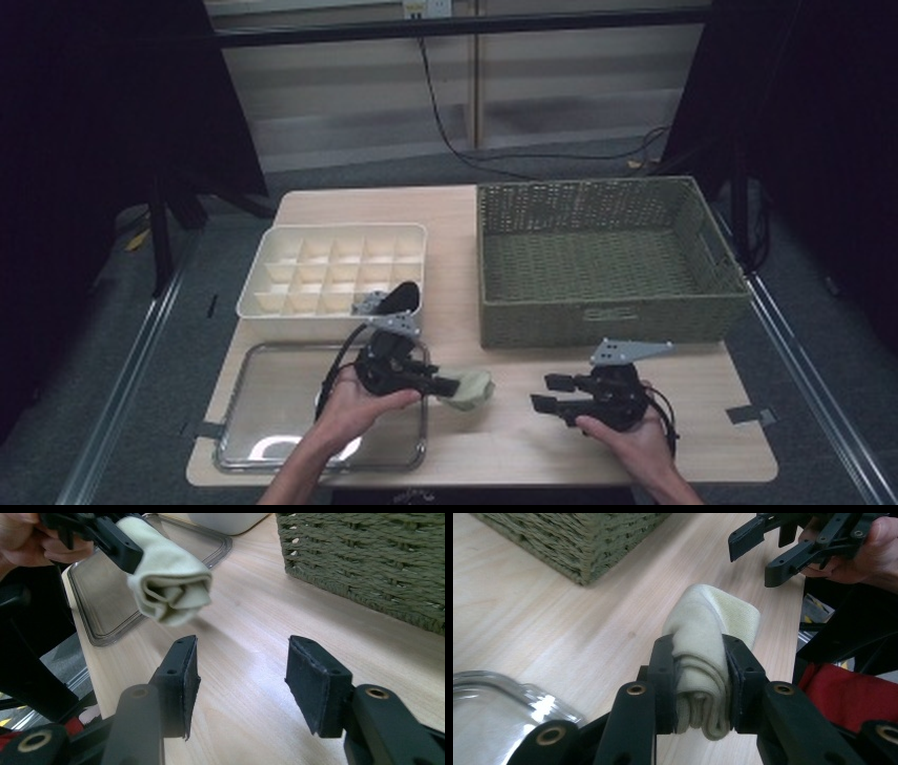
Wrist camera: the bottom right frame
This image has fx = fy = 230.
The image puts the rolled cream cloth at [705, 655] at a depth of 0.09 metres.
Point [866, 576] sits 0.27 metres from the camera.
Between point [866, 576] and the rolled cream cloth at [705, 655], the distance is 0.30 metres.
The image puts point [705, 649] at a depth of 0.09 metres.
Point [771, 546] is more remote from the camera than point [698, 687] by 0.25 metres.
